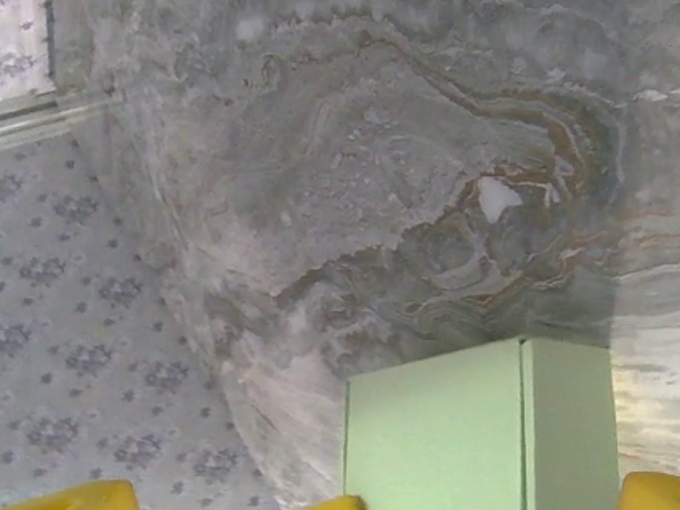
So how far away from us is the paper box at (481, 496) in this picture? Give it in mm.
218 mm
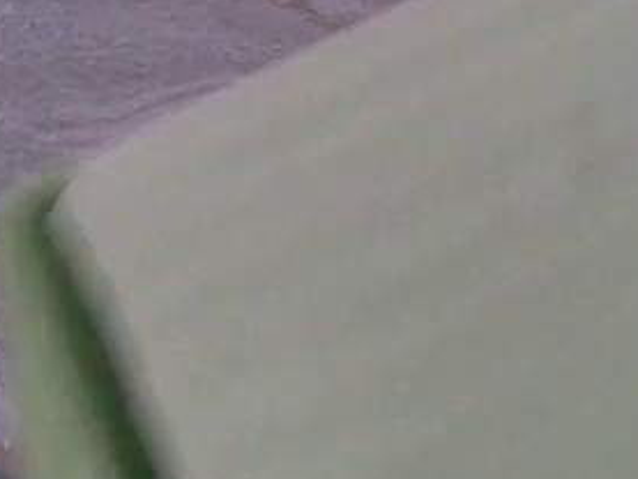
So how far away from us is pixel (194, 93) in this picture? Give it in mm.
179 mm
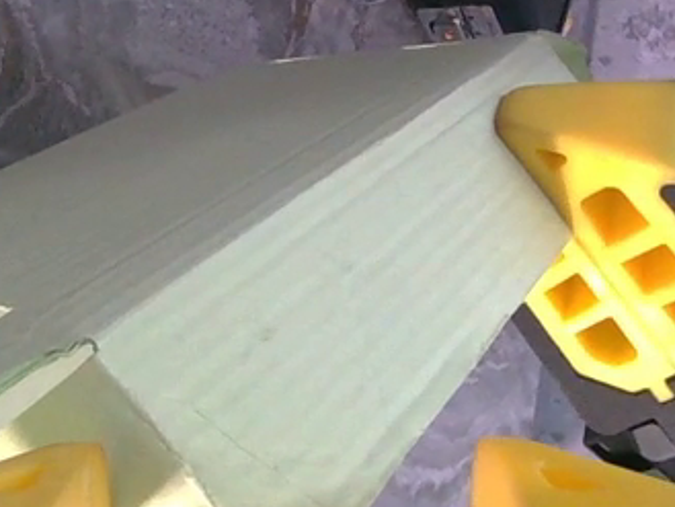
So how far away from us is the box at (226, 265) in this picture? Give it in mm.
112 mm
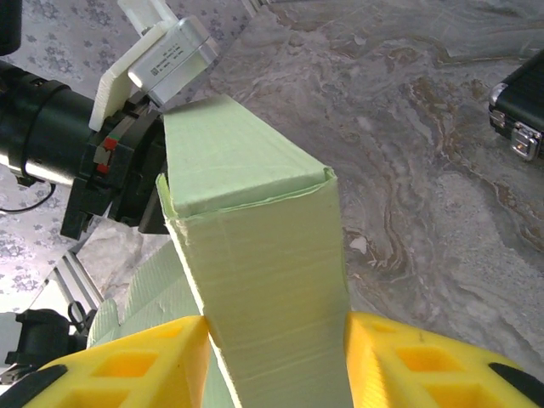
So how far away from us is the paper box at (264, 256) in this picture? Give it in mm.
83 mm
